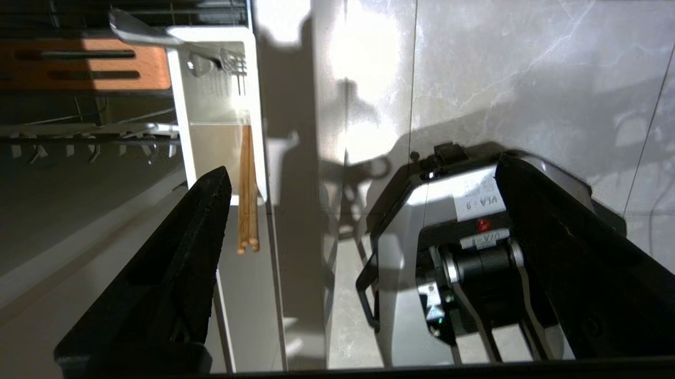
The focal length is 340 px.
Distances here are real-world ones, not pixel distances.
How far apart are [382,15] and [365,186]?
0.43 metres

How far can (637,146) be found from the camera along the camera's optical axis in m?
0.90

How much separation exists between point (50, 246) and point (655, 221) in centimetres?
135.2

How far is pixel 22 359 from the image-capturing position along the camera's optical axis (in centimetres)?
23.9

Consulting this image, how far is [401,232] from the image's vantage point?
0.72 meters

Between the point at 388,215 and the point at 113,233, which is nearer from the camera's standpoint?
the point at 113,233

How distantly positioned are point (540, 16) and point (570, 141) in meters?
0.33

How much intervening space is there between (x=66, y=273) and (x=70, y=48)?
209 millimetres

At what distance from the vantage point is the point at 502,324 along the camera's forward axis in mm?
795

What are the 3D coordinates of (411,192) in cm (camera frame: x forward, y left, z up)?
(69.8, -15.4, 0.1)

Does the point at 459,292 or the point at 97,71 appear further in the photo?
the point at 459,292

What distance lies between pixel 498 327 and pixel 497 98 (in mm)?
564

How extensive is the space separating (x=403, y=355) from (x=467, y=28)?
808mm

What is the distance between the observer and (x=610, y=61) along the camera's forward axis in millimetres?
830

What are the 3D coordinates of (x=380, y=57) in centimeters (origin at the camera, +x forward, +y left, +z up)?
(84.5, -11.2, 33.4)

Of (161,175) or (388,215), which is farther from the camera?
(388,215)

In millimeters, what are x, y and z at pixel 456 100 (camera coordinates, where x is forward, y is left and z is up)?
(876, -312, 236)

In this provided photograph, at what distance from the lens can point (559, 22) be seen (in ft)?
2.64

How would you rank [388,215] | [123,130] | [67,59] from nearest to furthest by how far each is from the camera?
1. [67,59]
2. [123,130]
3. [388,215]

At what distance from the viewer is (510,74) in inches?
33.47

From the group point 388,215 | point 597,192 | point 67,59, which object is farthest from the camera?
point 597,192

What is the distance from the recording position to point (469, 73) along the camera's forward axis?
2.795 ft

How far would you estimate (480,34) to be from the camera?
82.0 cm
